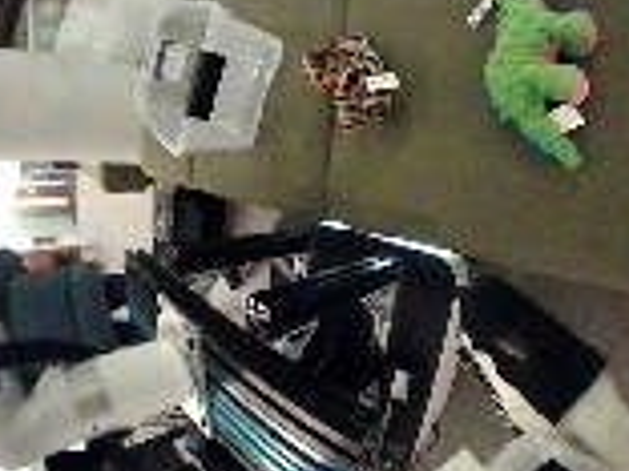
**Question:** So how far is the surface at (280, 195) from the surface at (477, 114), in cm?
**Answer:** 43.0

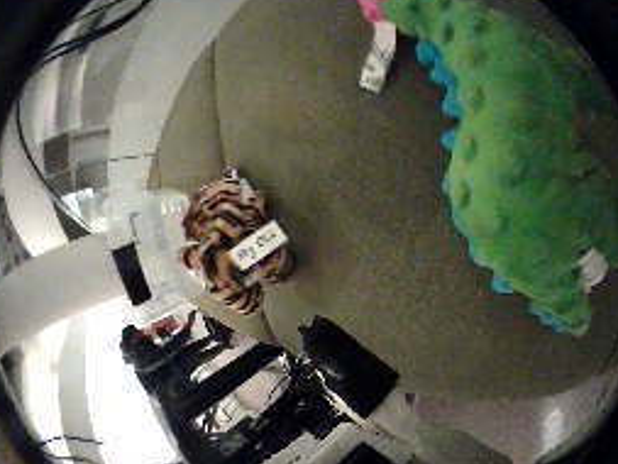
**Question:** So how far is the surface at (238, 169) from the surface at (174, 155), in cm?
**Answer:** 37.1

